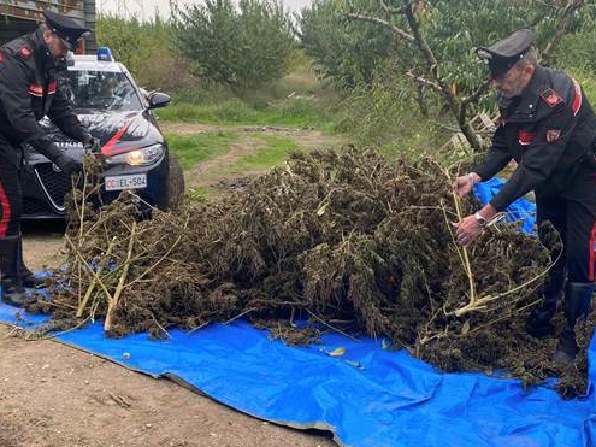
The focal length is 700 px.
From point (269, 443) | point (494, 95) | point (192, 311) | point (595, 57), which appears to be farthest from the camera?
point (595, 57)

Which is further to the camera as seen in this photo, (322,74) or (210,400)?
(322,74)

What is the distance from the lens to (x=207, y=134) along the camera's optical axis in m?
17.9

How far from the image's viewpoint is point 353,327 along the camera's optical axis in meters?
4.64

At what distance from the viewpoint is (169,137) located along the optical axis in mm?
16468

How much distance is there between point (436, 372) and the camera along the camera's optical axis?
3.98 meters

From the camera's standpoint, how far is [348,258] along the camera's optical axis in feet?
14.1

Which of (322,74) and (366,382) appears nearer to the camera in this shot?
(366,382)

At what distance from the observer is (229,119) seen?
24.7m

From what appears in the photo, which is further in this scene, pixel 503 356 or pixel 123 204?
pixel 123 204

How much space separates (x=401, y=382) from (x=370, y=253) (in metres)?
0.81

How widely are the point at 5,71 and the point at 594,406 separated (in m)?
4.16

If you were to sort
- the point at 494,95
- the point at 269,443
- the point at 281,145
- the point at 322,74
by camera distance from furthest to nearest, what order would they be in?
the point at 322,74
the point at 281,145
the point at 494,95
the point at 269,443

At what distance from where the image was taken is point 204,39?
29414 millimetres

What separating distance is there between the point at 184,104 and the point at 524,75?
78.9 feet

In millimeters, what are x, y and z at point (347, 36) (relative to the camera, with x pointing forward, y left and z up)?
(12023, -848, 3208)

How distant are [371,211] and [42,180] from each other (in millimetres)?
3414

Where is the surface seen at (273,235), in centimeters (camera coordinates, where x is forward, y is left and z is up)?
(461, 16, -8)

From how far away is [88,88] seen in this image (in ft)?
25.2

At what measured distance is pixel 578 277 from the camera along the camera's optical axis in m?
4.02

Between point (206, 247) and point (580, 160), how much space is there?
2545 mm

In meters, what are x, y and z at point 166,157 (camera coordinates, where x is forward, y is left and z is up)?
(6.90, 1.28, 0.65)

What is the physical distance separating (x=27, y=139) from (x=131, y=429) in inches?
94.3
